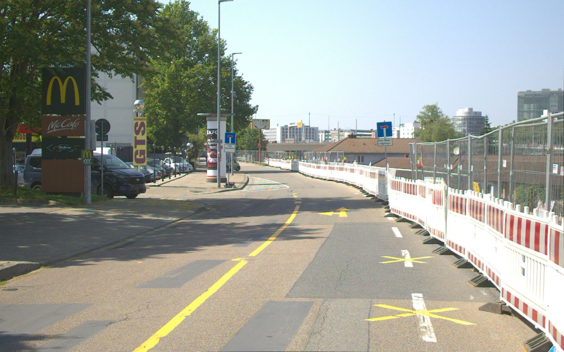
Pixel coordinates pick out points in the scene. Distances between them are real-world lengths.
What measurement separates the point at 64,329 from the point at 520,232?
440 cm

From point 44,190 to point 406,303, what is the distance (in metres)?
26.0

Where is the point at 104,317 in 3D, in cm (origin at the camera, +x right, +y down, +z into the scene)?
(-174, 143, 997)

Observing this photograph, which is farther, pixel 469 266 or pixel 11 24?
pixel 11 24

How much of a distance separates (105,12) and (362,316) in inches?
999

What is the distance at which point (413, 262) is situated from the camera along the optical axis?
15144 mm

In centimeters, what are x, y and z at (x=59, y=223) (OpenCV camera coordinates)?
(-526, 120, 2400)

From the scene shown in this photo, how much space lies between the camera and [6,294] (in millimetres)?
12068

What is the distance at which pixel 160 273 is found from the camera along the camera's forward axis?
13.9 meters

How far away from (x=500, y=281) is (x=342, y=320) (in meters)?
2.65

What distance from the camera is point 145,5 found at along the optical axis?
33242 mm

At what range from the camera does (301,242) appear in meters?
18.8

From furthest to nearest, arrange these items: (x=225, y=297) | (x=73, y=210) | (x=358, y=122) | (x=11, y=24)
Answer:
(x=358, y=122)
(x=11, y=24)
(x=73, y=210)
(x=225, y=297)

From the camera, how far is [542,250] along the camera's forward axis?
28.4ft

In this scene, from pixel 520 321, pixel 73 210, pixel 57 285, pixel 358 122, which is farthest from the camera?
pixel 358 122

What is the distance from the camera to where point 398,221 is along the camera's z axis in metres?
25.5

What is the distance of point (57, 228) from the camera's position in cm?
2241

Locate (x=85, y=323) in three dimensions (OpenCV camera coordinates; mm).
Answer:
(-1845, 1428, 9535)

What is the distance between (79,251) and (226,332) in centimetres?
873

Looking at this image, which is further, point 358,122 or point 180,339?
point 358,122

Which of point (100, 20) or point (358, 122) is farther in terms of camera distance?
point (358, 122)

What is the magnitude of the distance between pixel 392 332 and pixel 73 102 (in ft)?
86.0

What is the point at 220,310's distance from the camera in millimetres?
10311
